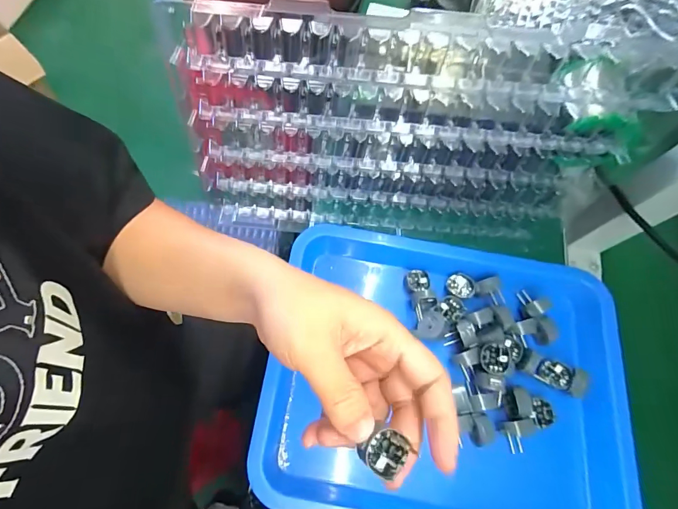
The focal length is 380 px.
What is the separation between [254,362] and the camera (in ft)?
1.581

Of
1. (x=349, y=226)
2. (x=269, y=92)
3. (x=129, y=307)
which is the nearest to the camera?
(x=269, y=92)

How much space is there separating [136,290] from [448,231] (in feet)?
1.057

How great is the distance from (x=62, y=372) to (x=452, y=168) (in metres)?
0.343

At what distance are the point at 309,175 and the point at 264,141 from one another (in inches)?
2.16

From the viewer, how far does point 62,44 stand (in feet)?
5.222

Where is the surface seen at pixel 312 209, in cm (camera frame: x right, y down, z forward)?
(-3.1, -5.0, 41.4)

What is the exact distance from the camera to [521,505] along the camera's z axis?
35.8cm

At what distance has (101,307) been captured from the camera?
0.950ft

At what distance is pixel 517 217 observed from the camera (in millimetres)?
413

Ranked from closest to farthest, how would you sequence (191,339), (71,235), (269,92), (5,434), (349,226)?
(5,434), (71,235), (269,92), (349,226), (191,339)

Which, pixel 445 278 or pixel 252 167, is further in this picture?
pixel 445 278

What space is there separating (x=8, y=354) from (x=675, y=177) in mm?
515

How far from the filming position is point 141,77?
1717 mm

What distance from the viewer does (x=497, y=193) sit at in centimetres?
39.5

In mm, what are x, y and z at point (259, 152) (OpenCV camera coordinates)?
(-74, -93, 345)

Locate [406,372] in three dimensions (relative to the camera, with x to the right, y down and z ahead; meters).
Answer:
(0.040, 0.070, 0.232)

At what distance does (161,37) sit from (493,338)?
15.13 inches

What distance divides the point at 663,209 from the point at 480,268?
16.5 centimetres

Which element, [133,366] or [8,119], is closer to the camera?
[8,119]

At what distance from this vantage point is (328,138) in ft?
1.099

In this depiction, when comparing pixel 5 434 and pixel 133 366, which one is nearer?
pixel 5 434

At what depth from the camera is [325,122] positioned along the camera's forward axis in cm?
31.0
